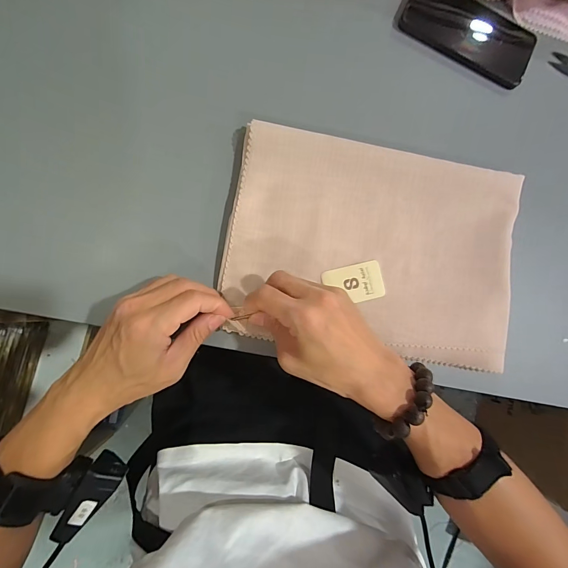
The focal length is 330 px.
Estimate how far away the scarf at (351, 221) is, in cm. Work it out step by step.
Edges: (228, 217), (510, 276)
Real span ≈ 30.2 cm
Span in the image = √((510 − 228)² + (276 − 217)²) = 288 px
Distance = focal length × real span ÷ span in the image = 330 × 30.2 ÷ 288 = 34.6 cm
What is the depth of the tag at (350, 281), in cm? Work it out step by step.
Edges: (321, 283), (380, 268)
Real span ≈ 6.4 cm
Span in the image = √((380 − 321)² + (283 − 268)²) = 61 px
Distance = focal length × real span ÷ span in the image = 330 × 6.4 ÷ 61 = 34.6 cm
